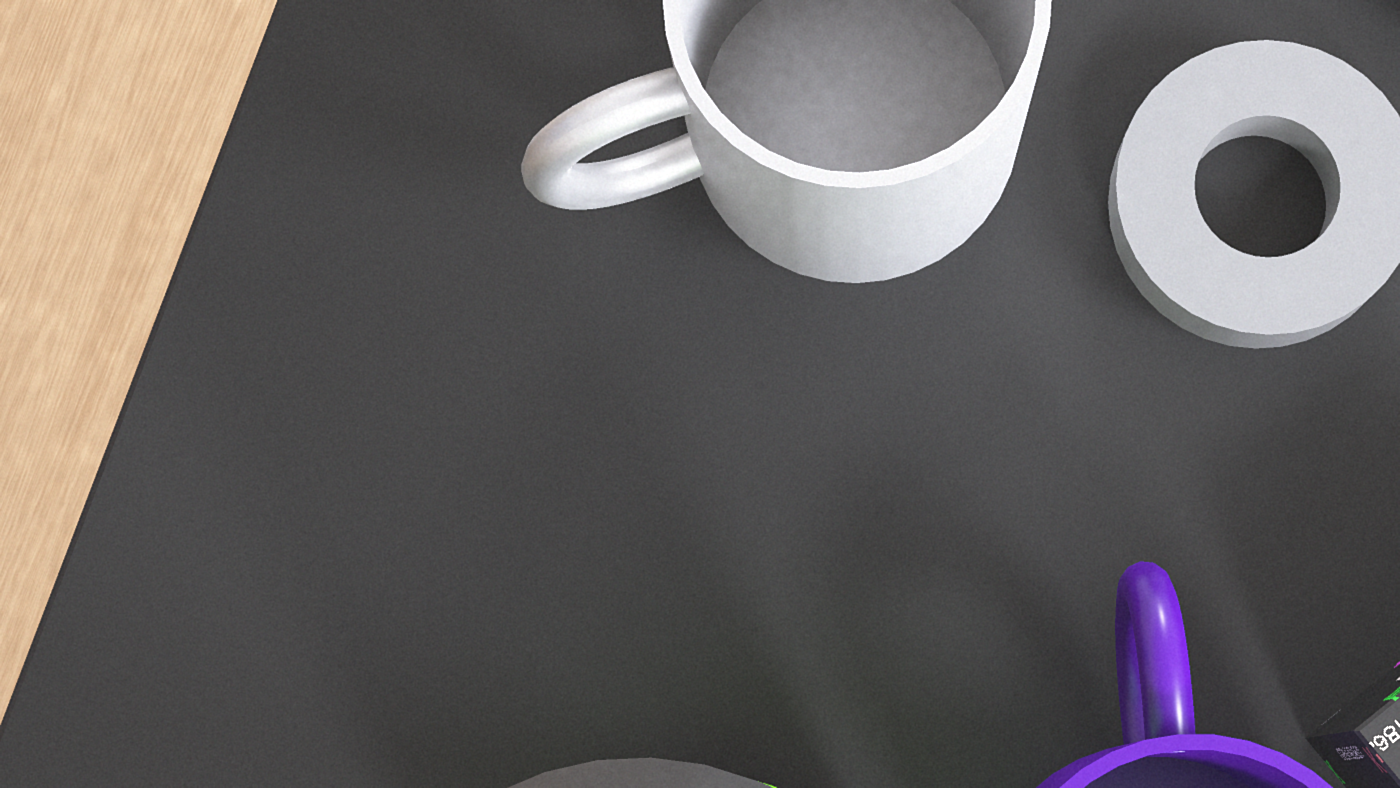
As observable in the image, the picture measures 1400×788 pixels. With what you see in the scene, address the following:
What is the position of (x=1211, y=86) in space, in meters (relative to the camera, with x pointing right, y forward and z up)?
(0.113, 0.634, 0.068)

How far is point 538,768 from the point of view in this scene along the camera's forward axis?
63.8cm

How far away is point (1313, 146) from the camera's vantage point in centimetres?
63.9

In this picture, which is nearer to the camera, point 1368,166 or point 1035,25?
point 1035,25

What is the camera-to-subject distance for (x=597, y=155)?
0.658 meters

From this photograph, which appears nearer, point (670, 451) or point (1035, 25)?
point (1035, 25)

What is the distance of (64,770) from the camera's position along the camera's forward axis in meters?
0.643

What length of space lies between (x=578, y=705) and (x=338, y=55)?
161mm

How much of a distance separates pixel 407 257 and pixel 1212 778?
21.6 centimetres

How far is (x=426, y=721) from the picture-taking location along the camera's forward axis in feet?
2.102

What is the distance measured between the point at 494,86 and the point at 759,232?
0.078m

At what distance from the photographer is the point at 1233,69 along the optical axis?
63.4 centimetres

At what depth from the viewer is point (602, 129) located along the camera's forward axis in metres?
0.570

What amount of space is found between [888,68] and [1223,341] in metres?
0.098

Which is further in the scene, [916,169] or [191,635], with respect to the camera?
[191,635]

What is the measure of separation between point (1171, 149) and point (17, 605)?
915 millimetres

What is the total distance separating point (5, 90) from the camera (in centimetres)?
145.6

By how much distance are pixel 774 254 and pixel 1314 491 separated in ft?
0.432

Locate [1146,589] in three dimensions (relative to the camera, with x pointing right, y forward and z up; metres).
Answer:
(0.090, 0.576, -0.039)

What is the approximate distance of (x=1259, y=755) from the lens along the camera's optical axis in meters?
0.554

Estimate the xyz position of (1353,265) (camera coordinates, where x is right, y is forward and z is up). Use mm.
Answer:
(143, 626, 28)
